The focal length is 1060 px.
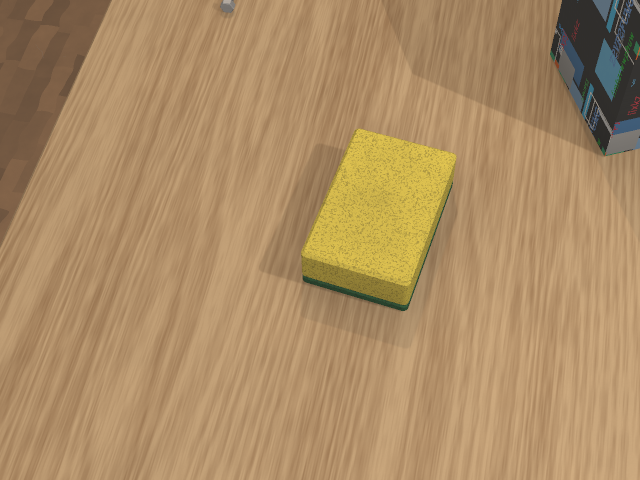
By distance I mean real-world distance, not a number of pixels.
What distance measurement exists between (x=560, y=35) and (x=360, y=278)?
0.24 meters

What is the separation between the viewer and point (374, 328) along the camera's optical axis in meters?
0.63

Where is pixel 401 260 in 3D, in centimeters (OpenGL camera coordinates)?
(4.7, -1.2, -61.6)

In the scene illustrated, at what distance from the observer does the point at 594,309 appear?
0.63 meters

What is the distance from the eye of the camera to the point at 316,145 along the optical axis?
2.315ft

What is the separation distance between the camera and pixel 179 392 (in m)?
0.61

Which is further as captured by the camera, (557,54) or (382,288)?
(557,54)

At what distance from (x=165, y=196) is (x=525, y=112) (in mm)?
248

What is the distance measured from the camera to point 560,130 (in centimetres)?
70.9

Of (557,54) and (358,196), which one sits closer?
(358,196)

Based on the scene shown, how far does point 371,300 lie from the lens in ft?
2.08

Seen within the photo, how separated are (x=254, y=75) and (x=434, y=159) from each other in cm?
15.9

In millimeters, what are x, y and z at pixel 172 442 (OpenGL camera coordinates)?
(-82, -112, -588)

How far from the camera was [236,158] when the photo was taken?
2.299 feet

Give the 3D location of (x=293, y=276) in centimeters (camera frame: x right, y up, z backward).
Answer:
(-1.6, -2.2, -64.8)

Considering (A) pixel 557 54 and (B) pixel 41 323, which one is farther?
(A) pixel 557 54

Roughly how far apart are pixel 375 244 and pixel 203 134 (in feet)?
0.53

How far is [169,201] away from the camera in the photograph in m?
0.68

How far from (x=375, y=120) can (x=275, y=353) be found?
188 mm

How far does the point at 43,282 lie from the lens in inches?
25.55

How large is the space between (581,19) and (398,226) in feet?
0.62
